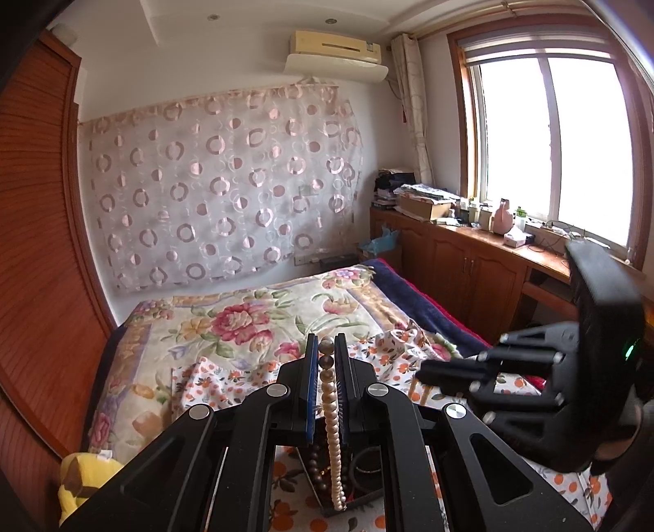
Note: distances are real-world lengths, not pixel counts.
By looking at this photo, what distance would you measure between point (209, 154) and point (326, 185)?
3.215ft

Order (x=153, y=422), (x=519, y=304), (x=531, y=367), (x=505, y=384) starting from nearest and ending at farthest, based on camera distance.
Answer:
(x=531, y=367) → (x=505, y=384) → (x=153, y=422) → (x=519, y=304)

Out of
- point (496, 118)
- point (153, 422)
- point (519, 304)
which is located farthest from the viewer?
point (496, 118)

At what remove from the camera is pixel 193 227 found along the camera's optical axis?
171.0cm

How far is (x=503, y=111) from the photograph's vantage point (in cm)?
119.0

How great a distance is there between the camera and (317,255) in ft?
7.21

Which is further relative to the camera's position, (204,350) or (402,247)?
(402,247)

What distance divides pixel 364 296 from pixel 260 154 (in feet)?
4.37

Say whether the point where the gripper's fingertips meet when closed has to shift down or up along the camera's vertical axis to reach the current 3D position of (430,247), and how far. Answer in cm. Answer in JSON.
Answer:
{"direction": "up", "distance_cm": 25.3}

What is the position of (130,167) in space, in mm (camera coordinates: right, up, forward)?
(-1468, 829, 1316)

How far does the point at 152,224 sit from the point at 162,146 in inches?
23.49

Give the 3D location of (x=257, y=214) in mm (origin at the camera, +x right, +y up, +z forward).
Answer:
(-546, 502, 1886)

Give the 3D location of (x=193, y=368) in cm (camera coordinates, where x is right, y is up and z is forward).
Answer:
(-48.1, -32.5, 77.3)

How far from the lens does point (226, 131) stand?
153.6 centimetres

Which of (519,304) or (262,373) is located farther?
(519,304)

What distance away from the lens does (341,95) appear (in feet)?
5.68

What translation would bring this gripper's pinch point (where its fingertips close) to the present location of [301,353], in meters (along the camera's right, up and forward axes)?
(-0.090, -0.233, 0.735)

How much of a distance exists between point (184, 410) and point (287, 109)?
2005 mm

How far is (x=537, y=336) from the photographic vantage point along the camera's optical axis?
149 millimetres

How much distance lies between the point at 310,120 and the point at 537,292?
196.2cm

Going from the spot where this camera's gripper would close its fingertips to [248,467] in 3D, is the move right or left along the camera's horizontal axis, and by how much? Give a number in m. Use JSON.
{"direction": "left", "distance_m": 0.019}

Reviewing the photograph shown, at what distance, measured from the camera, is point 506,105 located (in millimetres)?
1146

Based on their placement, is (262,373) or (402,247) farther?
(402,247)

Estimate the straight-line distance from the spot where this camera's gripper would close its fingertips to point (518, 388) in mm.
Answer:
453

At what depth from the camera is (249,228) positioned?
1.90 meters

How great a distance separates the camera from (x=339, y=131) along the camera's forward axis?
184.9cm

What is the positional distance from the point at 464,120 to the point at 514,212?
827 millimetres
